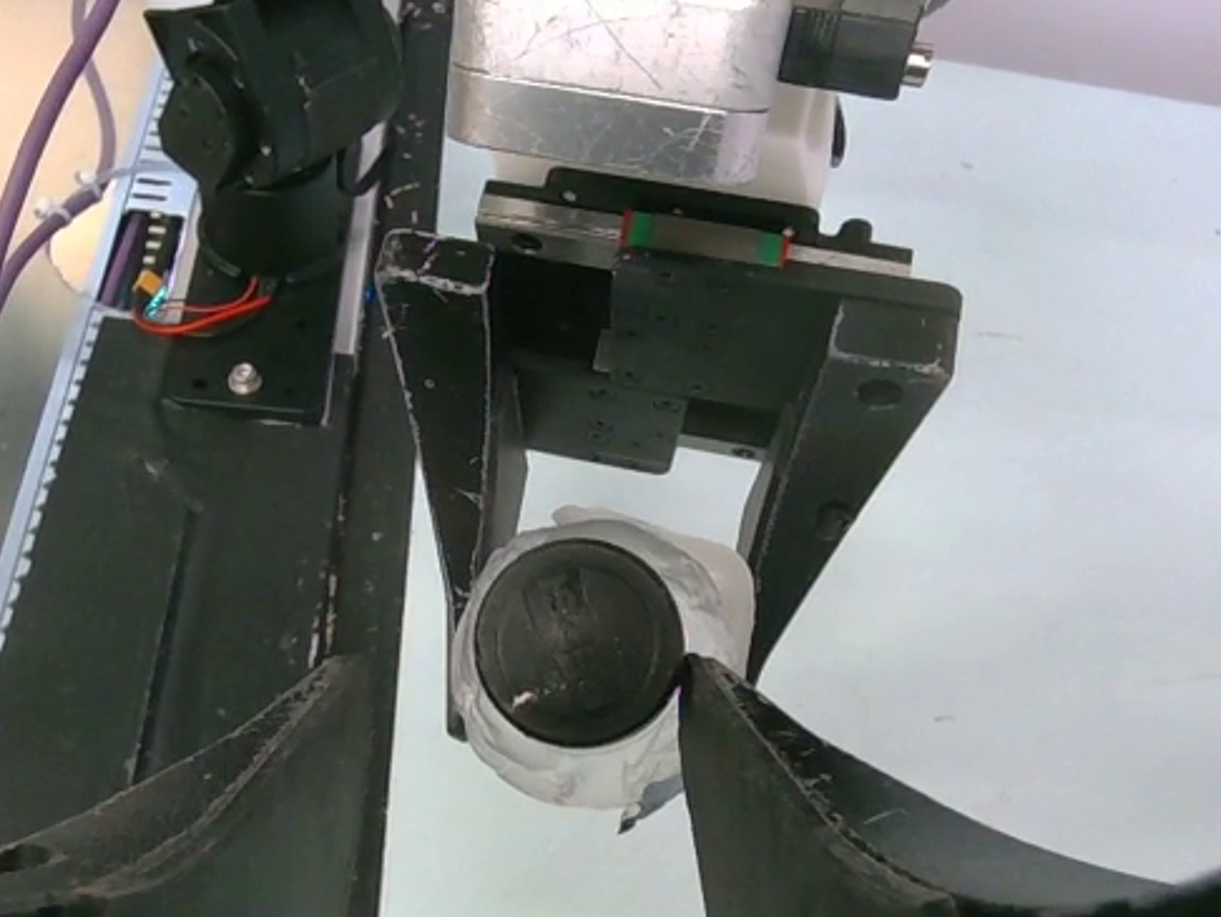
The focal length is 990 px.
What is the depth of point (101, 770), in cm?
35.7
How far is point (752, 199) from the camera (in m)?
0.173
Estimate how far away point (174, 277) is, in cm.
46.8
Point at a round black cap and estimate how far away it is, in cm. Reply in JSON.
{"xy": [576, 634], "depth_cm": 14.3}
